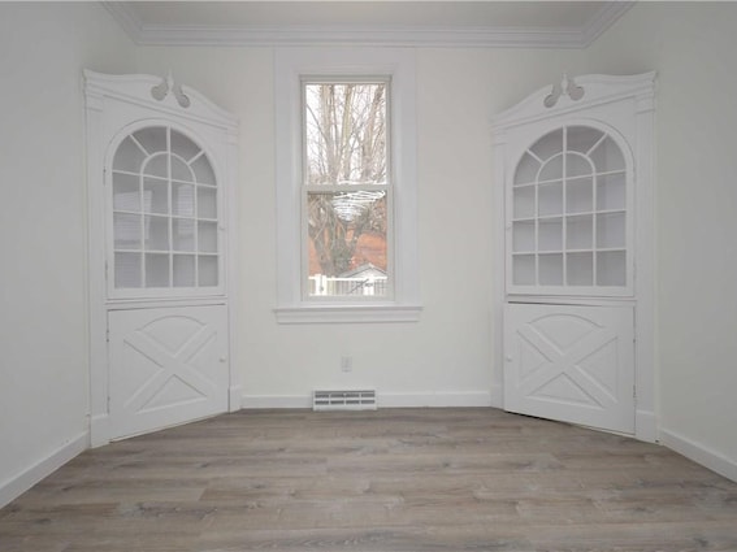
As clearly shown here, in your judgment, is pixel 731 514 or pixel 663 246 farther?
pixel 663 246

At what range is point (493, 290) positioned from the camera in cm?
373

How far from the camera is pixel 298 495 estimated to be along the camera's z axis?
226 cm

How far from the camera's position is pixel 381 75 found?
12.5 ft

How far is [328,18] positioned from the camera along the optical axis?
3.49 m

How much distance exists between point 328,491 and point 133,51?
3.43 m

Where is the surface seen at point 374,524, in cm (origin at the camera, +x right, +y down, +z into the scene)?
(3, 108, 202)

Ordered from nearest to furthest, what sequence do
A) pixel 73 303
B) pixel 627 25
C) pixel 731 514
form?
pixel 731 514
pixel 73 303
pixel 627 25

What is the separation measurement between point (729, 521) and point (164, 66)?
442cm

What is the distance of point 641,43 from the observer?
318 cm

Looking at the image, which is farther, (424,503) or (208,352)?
(208,352)

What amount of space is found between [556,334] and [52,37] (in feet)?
12.1

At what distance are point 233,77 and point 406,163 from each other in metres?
1.52

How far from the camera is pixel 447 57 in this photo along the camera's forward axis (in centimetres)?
372

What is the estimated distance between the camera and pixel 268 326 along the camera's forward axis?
367 centimetres

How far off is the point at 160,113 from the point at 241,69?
78cm

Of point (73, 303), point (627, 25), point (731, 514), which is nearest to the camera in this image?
point (731, 514)

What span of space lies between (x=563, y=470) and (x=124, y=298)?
2862mm

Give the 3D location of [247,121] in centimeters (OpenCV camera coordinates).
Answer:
(-96, -122, 364)

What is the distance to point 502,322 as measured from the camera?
3.68 m

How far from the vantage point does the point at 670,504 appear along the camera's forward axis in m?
2.23

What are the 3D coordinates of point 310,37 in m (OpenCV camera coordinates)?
(-0.46, -1.86, 3.60)

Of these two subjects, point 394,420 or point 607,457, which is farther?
point 394,420
